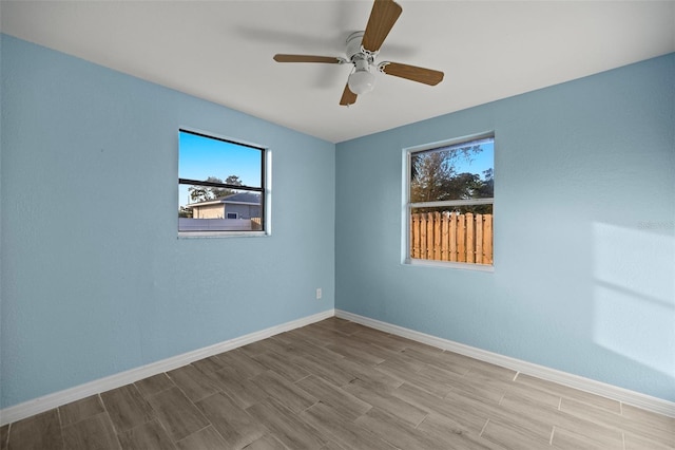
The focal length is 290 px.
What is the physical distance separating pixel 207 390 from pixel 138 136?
2.10 meters

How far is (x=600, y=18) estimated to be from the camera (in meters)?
1.68

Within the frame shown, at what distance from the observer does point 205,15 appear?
1681 millimetres

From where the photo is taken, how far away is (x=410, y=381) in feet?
7.84

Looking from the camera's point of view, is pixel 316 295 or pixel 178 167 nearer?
pixel 178 167

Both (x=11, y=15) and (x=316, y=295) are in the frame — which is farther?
(x=316, y=295)

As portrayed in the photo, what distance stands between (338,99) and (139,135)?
1727mm

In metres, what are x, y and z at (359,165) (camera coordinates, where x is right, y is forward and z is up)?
(0.29, 3.86, 0.79)

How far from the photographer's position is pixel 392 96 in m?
2.66

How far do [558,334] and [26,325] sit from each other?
154 inches

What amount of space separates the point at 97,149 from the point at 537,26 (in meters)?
3.11

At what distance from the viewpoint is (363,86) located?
1.81m

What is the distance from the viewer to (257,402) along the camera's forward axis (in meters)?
2.09

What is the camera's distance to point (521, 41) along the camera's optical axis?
1.89 metres

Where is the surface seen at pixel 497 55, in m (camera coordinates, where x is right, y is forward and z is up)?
(1.12, 2.04, 1.19)

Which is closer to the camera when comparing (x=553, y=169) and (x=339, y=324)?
(x=553, y=169)

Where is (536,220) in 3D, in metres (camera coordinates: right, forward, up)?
(1.74, 2.54, 0.04)

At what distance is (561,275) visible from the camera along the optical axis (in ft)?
7.89

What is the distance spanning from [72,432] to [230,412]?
0.92 metres

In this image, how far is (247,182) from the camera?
324 cm

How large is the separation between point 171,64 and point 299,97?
3.39ft

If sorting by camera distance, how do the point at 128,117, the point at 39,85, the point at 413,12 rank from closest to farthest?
the point at 413,12, the point at 39,85, the point at 128,117

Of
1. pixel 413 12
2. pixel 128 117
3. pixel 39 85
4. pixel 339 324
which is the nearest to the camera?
pixel 413 12
